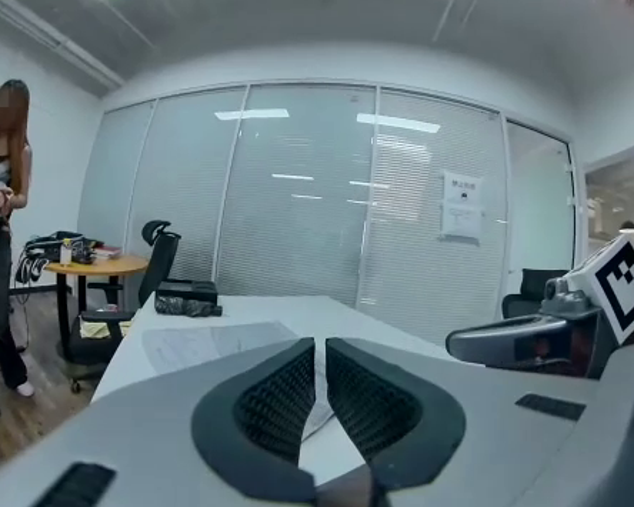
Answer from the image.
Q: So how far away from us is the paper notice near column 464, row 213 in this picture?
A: about 4.5 feet
